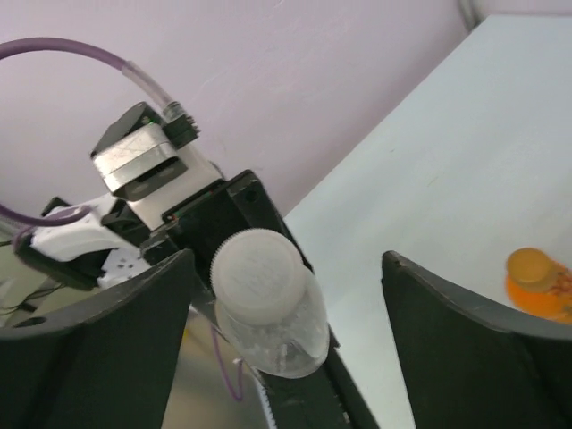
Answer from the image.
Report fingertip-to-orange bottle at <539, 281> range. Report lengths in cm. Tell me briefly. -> Around 30.4 cm, I'd say.
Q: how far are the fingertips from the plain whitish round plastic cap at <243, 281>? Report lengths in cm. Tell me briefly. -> About 2.2 cm.
